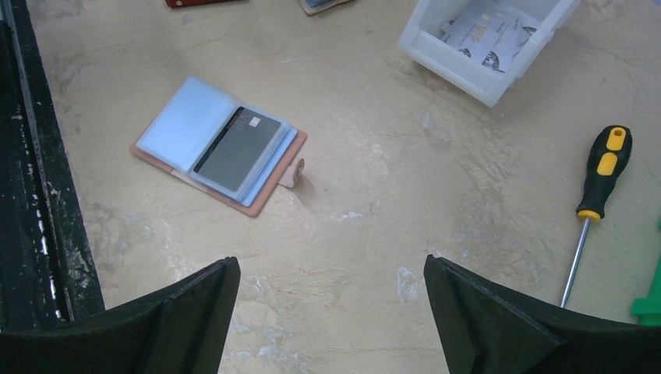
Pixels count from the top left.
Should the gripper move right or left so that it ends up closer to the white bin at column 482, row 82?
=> right
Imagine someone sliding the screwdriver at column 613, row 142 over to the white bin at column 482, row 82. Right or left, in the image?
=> left
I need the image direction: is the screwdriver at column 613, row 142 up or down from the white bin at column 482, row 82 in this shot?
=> down
